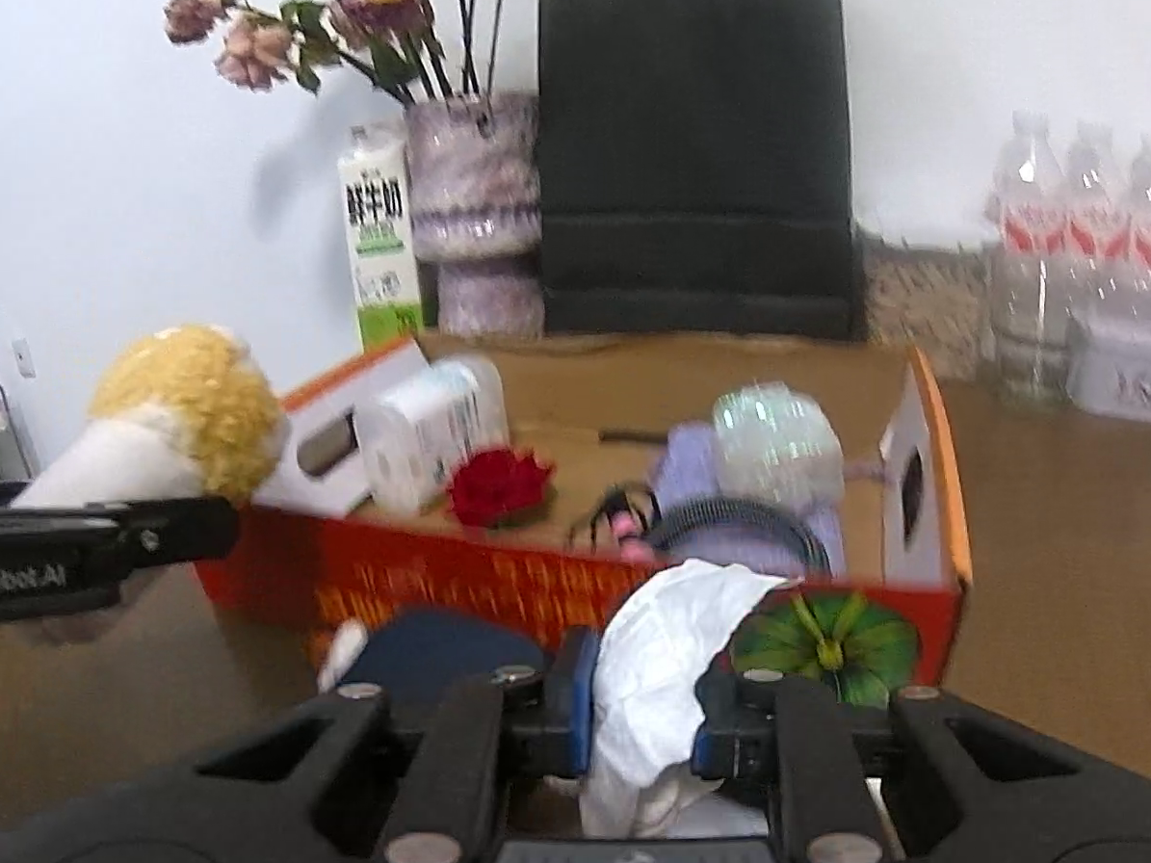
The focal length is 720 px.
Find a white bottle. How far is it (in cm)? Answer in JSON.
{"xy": [445, 414], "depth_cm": 38.0}
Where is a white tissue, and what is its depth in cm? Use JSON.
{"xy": [660, 644], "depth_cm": 12.0}
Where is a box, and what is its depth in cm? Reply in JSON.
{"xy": [317, 558], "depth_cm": 25.6}
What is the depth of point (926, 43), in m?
0.501
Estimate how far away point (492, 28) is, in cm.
58.9
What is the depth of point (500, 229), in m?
0.586
